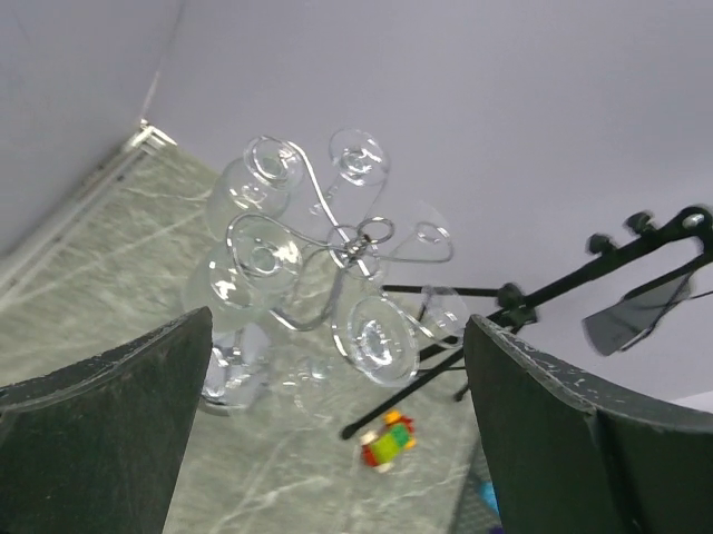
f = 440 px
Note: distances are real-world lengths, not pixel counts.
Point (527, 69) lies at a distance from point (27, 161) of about 602 mm.
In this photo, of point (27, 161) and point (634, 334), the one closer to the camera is point (634, 334).
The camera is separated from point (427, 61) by 584 mm.
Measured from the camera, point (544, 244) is 754 mm away.
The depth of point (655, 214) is 666 mm.
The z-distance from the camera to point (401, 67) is 597 mm.
